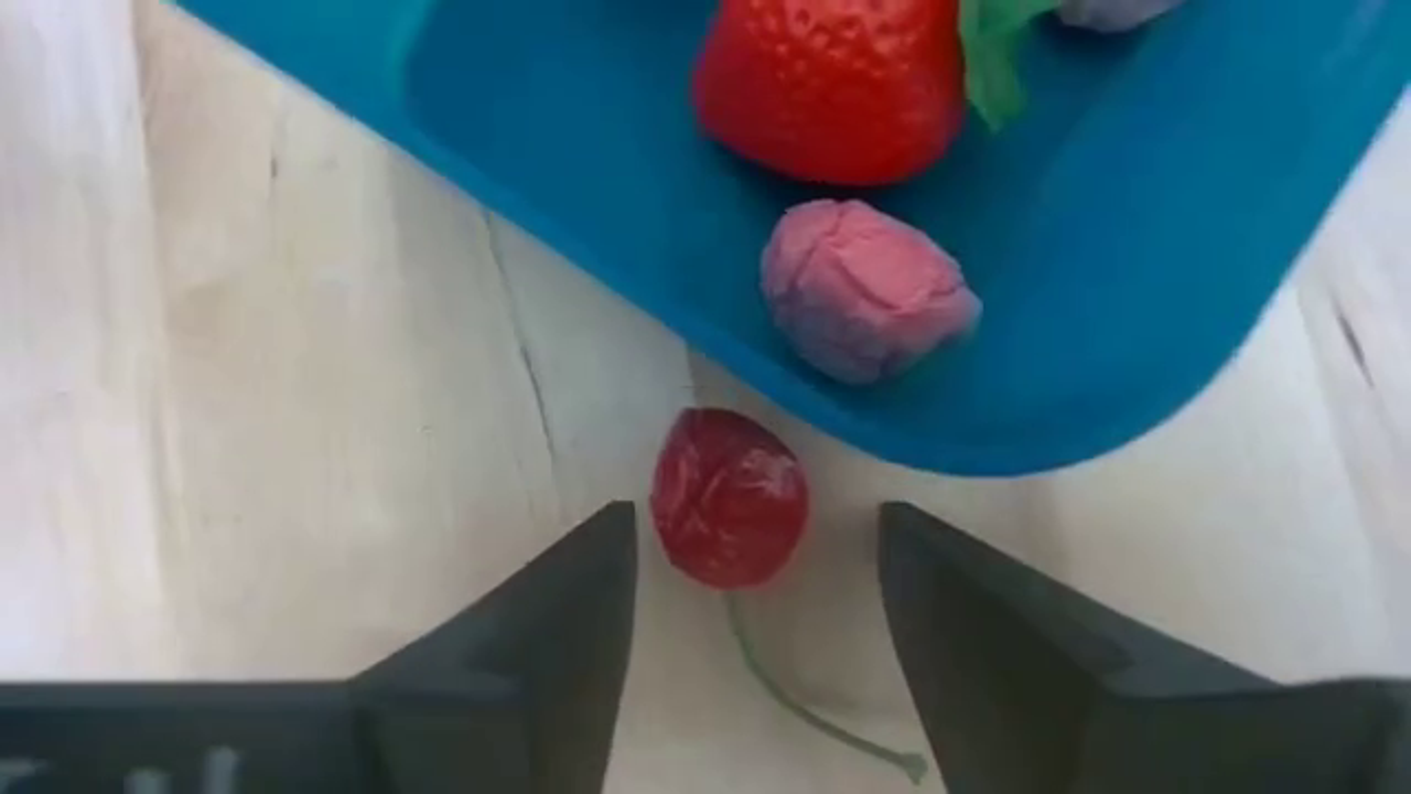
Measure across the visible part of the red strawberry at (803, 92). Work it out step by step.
Actual size ≈ 3.8 cm
Edges: (693, 92), (964, 92)
Size in the image = 964 − 693 = 271 px
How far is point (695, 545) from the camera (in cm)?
10.3
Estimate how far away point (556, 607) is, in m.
0.069
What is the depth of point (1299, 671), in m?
0.104
